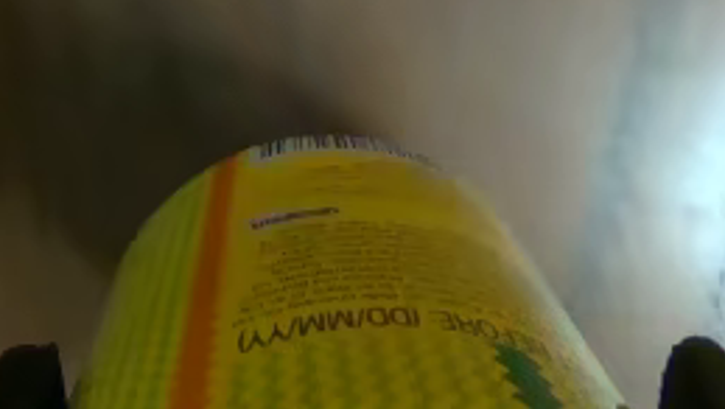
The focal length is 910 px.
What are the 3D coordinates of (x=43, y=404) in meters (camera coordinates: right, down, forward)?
(-0.029, 0.018, 0.086)

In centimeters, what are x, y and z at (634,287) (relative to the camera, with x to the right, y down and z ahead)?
(4.5, 1.3, 15.0)

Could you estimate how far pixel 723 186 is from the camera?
0.476 feet

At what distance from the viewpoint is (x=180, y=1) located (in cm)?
13.3

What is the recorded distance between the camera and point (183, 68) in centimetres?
13.6

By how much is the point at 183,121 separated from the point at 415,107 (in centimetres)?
3.6

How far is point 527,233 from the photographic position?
147mm

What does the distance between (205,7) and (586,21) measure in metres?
0.058

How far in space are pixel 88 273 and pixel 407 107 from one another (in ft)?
0.185

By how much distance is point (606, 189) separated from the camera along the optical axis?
14.5cm

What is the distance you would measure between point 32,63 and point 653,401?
11.5 cm

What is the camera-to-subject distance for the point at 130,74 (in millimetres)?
136

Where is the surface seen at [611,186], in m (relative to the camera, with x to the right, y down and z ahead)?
(0.040, -0.003, 0.145)

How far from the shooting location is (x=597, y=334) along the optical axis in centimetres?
15.3

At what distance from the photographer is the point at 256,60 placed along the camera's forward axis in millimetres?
136

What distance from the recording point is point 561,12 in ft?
0.443
